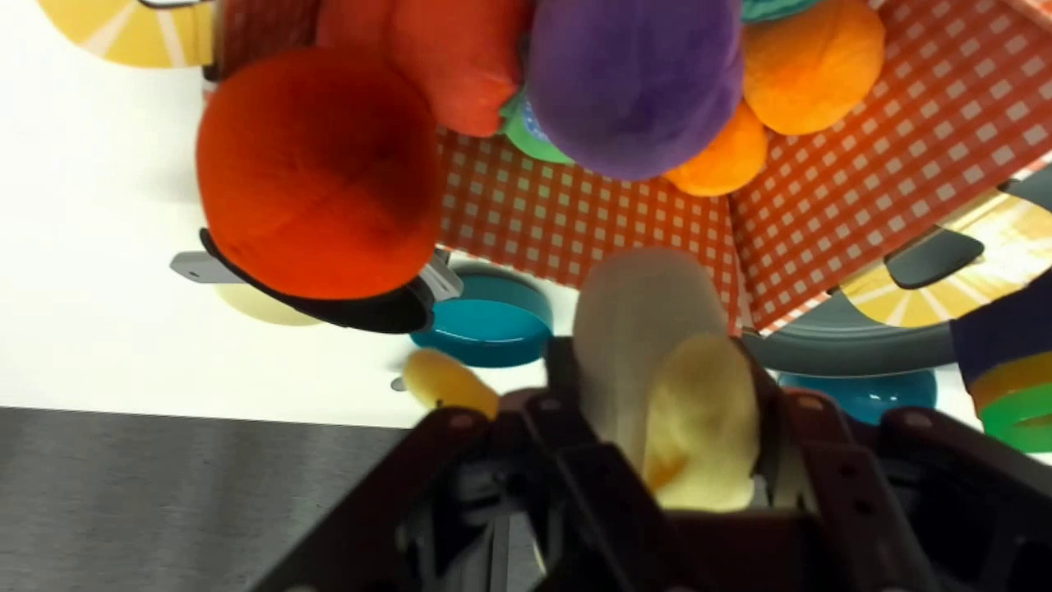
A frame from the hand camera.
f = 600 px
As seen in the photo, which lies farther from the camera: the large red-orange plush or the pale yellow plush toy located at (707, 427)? the large red-orange plush
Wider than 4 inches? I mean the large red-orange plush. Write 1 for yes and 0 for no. 0
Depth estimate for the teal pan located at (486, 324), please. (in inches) 20.3 inches
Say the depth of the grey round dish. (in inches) 19.3 inches
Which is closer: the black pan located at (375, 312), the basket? the basket
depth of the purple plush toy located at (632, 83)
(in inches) 6.9 inches
